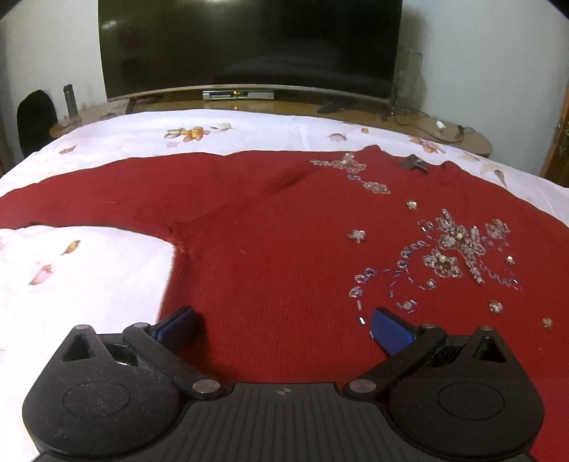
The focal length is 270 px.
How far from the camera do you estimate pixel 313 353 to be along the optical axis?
128 mm

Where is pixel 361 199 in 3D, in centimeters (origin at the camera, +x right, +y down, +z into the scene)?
(7.1, -4.3, 24.2)

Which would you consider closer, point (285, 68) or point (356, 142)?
point (356, 142)

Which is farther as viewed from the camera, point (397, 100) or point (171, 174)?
point (397, 100)

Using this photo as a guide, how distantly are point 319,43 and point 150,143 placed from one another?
0.69 metres

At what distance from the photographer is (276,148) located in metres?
0.33

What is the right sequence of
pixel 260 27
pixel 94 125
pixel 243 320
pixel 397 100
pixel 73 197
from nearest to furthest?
1. pixel 243 320
2. pixel 73 197
3. pixel 94 125
4. pixel 260 27
5. pixel 397 100

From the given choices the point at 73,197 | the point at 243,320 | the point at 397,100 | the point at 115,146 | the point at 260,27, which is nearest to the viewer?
the point at 243,320

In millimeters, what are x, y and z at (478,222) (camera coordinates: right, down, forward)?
(207, -24, 231)

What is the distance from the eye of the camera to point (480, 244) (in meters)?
0.20

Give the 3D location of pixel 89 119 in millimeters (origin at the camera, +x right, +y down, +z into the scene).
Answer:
(-967, -615, 924)

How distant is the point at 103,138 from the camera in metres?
0.36

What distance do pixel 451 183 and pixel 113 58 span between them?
1307 millimetres

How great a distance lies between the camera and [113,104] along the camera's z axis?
0.95m

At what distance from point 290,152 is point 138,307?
243mm

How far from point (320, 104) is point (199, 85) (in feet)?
1.52

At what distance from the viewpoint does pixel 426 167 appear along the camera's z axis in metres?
0.31

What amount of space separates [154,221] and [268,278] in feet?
0.36

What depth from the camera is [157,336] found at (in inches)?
3.75

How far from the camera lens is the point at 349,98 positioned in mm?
837

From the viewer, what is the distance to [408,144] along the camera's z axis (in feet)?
1.27

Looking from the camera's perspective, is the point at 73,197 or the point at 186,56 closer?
the point at 73,197

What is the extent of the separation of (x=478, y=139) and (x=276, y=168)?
104.0 centimetres
